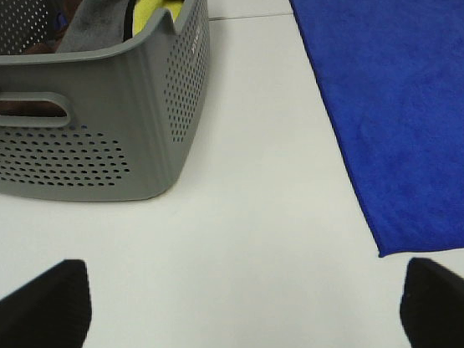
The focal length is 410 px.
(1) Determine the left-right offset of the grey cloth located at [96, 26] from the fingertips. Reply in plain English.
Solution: The arm's lateral step to align the jaws with the grey cloth located at [96, 26] is 15.8 cm to the left.
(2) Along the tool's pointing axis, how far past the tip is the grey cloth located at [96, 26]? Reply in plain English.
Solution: For the fingertips to be even with the grey cloth located at [96, 26], the arm must advance 38.3 cm.
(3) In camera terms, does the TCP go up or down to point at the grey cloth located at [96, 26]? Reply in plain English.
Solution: In my own camera frame, to point at the grey cloth located at [96, 26] I have to go up.
